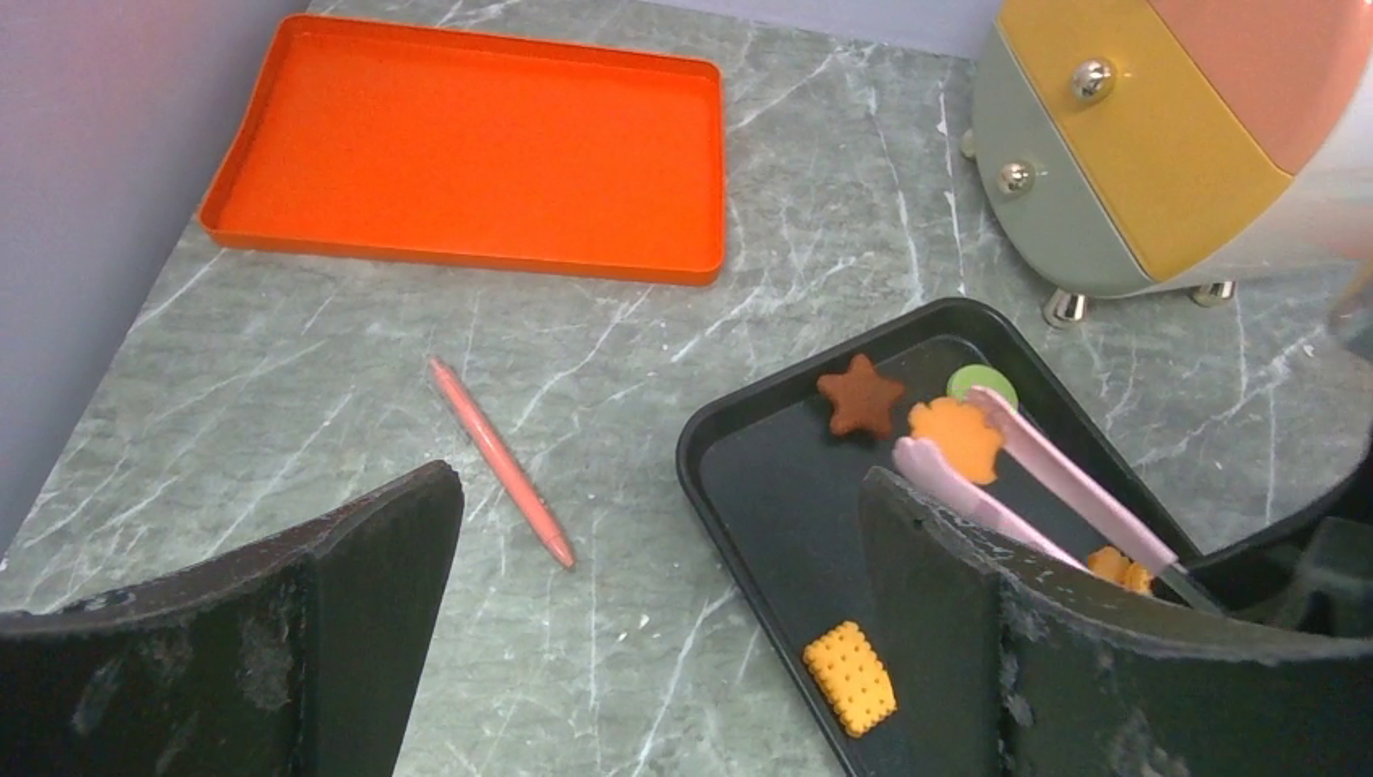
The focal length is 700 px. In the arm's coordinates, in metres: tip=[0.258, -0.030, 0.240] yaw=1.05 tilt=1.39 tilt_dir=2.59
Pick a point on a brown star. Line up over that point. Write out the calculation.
Brown star: pixel (860, 392)
Spot straight below the gripper: (606, 645)
Offset right in the image ~ 0.140 m
Offset up in the image ~ 0.142 m
Image right, in the arm's axes = (cos(yaw), sin(yaw)) = (cos(1.05), sin(1.05)) = (0.498, 0.867)
Image up, in the arm's axes = (-sin(yaw), cos(yaw)) = (-0.867, 0.498)
Move = offset right * image right + offset up * image up = 0.140 * (0.498, 0.867) + 0.142 * (-0.867, 0.498) = (-0.053, 0.192) m
Target = tip + move = (0.258, -0.030) + (-0.053, 0.192) = (0.205, 0.162) m
Distance to move = sqrt((-0.053)**2 + 0.192**2) = 0.199 m
Lined up before moving (within 0.02 m)? 0.199 >= 0.02, so no
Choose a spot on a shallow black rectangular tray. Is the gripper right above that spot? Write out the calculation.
Shallow black rectangular tray: pixel (769, 473)
Spot straight below the gripper: (606, 645)
Offset right in the image ~ 0.088 m
Offset up in the image ~ 0.096 m
Image right, in the arm's axes = (cos(yaw), sin(yaw)) = (cos(1.05), sin(1.05)) = (0.498, 0.867)
Image up, in the arm's axes = (-sin(yaw), cos(yaw)) = (-0.867, 0.498)
Move = offset right * image right + offset up * image up = 0.088 * (0.498, 0.867) + 0.096 * (-0.867, 0.498) = (-0.039, 0.124) m
Target = tip + move = (0.258, -0.030) + (-0.039, 0.124) = (0.219, 0.094) m
Distance to move = sqrt((-0.039)**2 + 0.124**2) = 0.130 m
Lined up (within 0.02 m)? 0.130 >= 0.02, so no
